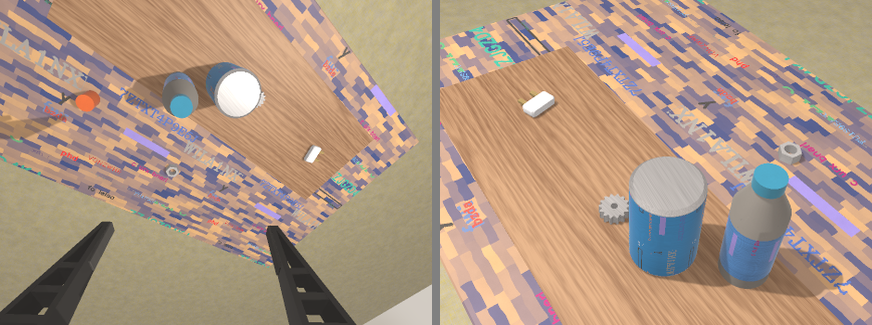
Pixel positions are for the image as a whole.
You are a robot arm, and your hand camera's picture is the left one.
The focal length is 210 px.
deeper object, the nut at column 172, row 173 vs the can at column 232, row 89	nut
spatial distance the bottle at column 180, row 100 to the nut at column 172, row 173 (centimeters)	24
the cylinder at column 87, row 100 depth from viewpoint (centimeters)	36
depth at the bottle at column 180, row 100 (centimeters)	28
